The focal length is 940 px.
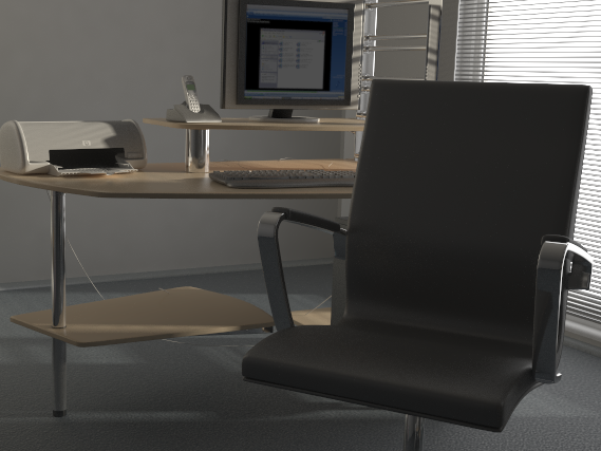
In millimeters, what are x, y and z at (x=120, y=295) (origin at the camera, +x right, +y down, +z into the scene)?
(-848, 330, 4375)

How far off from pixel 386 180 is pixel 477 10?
2.59 metres

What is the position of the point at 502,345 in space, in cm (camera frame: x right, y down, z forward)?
(43, 26, 203)

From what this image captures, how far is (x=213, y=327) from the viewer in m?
2.86

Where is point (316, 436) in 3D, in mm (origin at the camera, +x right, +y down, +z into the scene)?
(46, 623, 2772)

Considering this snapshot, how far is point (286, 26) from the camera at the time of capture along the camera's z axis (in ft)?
10.3

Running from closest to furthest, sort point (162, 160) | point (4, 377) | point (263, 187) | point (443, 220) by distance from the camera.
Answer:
1. point (443, 220)
2. point (263, 187)
3. point (4, 377)
4. point (162, 160)

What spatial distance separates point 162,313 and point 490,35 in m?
2.14

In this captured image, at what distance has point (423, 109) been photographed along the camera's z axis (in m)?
2.14

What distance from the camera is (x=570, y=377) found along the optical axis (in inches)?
136

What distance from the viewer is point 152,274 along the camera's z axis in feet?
15.6

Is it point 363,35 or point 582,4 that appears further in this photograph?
point 582,4

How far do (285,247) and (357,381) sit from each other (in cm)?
352

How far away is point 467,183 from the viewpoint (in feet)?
6.77

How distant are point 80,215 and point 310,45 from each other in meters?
1.84

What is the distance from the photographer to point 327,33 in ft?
10.5

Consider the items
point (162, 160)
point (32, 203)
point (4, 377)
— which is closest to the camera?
point (4, 377)

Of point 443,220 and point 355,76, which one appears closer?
point 443,220

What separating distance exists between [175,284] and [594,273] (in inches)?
76.6

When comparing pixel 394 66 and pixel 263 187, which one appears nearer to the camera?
pixel 263 187

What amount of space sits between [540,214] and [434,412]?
581 mm

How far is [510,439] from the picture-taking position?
2829 mm

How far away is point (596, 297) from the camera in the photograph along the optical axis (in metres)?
3.83
